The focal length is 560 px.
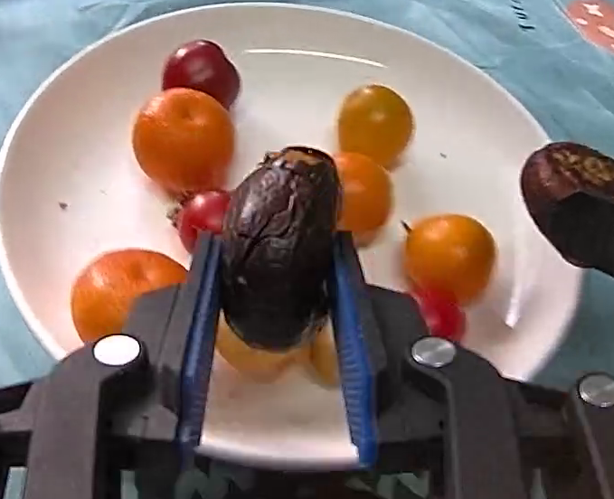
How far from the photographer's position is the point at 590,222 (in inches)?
5.26

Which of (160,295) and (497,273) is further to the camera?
(497,273)

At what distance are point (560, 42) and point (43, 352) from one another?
0.389 meters

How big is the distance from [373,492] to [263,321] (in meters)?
0.106

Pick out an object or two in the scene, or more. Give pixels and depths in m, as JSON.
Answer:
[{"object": "dark wrinkled fruit", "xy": [279, 246], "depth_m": 0.112}, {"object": "white plate", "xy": [56, 110], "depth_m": 0.236}]

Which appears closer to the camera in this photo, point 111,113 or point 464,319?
point 464,319

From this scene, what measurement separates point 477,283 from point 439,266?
0.018 m

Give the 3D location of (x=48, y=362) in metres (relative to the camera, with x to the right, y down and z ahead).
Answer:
(-0.095, 0.048, 0.193)

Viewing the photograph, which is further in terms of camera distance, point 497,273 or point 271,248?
point 497,273

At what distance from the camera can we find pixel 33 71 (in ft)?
0.920

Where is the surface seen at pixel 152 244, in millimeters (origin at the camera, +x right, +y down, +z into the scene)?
(-65, -1, 229)

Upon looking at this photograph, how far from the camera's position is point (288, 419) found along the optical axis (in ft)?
0.618

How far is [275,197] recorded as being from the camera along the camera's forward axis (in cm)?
11.4

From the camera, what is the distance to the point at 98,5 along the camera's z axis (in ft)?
1.065

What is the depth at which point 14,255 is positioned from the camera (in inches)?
7.28

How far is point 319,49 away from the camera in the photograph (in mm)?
308

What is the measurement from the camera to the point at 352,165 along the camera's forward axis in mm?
223

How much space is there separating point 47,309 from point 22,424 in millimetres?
115
